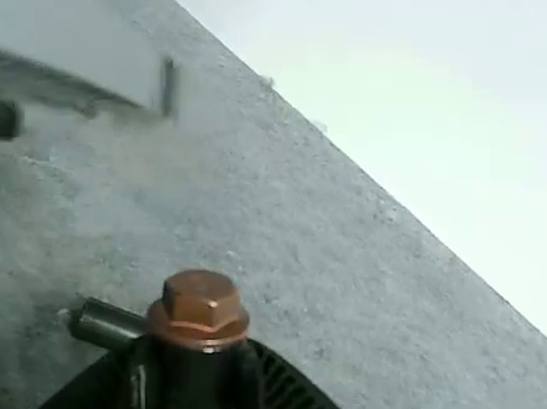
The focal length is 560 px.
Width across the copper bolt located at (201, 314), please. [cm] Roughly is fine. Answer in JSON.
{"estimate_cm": 2}

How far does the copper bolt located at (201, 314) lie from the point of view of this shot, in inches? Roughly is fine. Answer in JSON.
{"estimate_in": 4}

